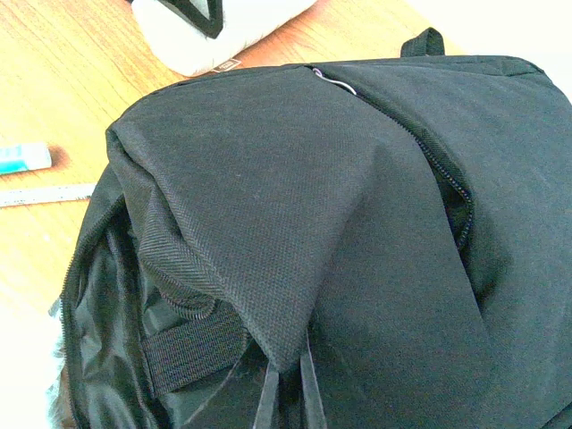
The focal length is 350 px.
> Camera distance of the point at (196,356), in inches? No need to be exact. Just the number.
9
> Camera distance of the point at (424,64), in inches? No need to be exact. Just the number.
10
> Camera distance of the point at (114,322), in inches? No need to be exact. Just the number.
9
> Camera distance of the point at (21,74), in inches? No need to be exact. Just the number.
12
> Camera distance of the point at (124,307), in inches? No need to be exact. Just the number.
9
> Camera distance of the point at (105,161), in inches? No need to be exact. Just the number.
11
